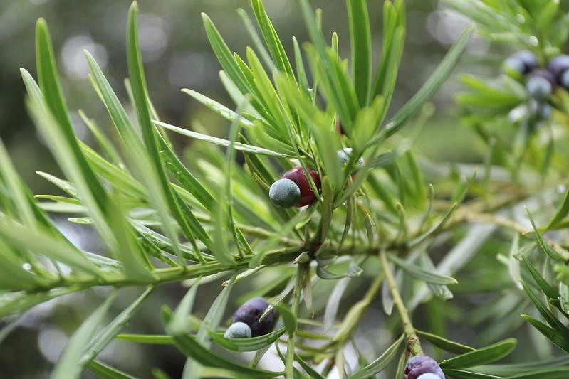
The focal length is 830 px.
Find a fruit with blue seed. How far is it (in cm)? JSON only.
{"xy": [254, 316], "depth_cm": 27.4}
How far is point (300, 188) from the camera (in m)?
0.255
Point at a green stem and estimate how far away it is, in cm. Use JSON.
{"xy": [295, 313], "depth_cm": 24.7}
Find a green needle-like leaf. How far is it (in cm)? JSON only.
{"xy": [80, 344], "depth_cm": 20.8}
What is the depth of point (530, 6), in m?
0.356
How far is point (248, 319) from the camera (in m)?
0.273
